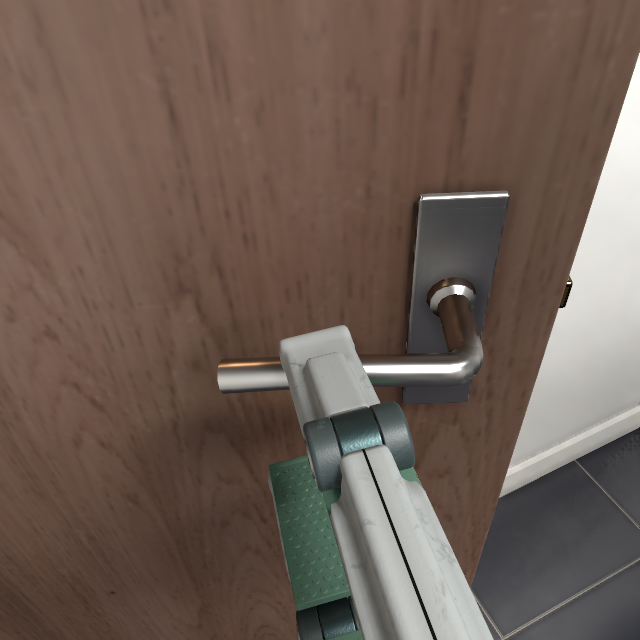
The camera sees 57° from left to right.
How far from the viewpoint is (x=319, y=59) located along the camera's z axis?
23.0 cm

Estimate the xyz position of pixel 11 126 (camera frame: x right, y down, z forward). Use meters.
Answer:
(-0.130, -0.082, 0.248)

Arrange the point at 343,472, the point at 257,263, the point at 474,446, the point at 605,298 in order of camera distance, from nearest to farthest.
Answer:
1. the point at 343,472
2. the point at 257,263
3. the point at 474,446
4. the point at 605,298

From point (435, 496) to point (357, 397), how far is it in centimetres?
31.0

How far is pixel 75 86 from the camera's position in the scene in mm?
236

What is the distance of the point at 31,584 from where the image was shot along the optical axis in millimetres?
557

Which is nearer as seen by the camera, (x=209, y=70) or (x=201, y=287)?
(x=209, y=70)

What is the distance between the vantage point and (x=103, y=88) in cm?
23.7

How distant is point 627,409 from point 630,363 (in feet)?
0.664

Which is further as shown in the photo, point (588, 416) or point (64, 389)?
point (588, 416)

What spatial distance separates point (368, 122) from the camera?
0.248 m

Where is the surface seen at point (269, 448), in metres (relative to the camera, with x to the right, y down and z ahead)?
(-0.035, 0.090, 0.409)

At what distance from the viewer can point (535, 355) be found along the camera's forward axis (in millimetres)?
346

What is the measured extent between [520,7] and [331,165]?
0.094m

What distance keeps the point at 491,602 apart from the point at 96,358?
1.094 m

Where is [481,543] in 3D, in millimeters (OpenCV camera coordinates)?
(140, 193, 508)

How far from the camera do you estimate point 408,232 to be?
11.26 inches

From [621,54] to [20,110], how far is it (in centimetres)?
24.3

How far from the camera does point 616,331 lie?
1.110 metres

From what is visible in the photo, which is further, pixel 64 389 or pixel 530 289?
pixel 64 389

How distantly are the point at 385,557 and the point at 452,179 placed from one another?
0.185m

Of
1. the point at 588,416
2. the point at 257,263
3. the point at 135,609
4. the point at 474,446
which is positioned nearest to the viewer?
the point at 257,263

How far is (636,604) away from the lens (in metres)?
1.155
